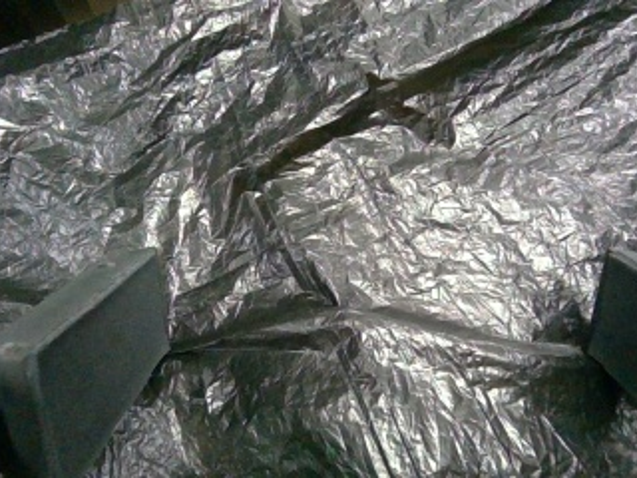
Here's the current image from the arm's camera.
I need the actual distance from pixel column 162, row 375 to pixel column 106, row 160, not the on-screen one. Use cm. 6.6 cm
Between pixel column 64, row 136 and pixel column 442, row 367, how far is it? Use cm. 11.9 cm
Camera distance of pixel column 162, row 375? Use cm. 8.8 cm
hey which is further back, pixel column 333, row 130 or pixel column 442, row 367 Pixel column 333, row 130
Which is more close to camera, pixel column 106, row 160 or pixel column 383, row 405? Pixel column 383, row 405
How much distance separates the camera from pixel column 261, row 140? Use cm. 12.1 cm
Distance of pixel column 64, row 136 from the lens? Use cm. 12.6 cm
